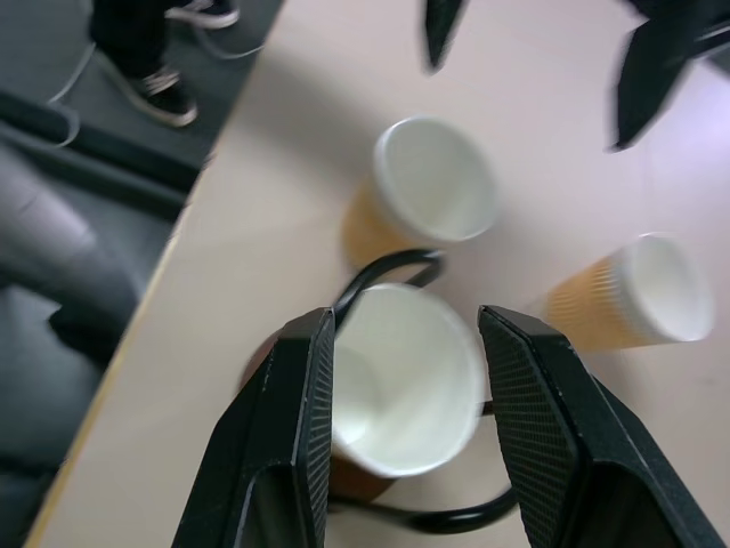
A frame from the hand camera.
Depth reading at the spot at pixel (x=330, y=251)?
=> Close to 29.6 cm.
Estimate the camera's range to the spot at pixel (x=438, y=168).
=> About 27.1 cm.
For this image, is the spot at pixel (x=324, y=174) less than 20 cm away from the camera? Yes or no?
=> no
